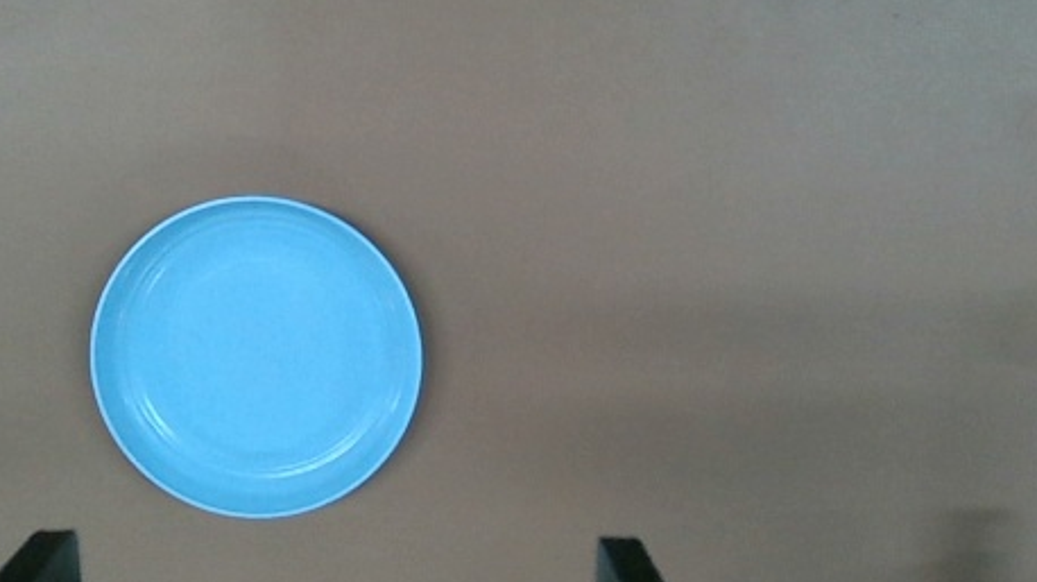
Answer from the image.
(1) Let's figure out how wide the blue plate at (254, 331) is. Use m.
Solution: Approximately 0.199 meters.
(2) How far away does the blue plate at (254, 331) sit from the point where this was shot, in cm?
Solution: It's 54.2 centimeters away.
